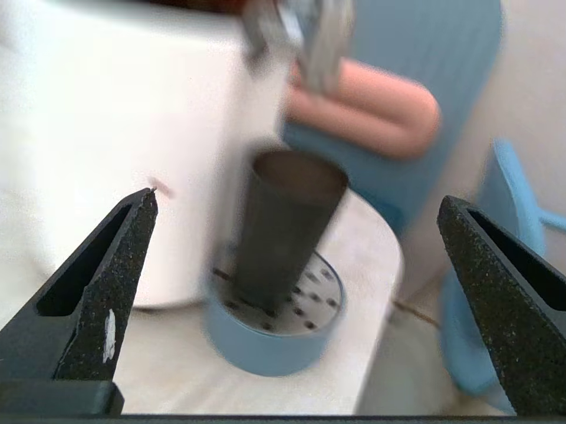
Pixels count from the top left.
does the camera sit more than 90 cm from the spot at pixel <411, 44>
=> yes
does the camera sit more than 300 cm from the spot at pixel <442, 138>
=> no
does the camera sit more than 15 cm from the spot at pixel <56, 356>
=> no
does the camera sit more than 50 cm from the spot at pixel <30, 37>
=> no
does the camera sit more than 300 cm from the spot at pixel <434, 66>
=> no
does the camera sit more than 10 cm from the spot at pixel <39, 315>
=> no
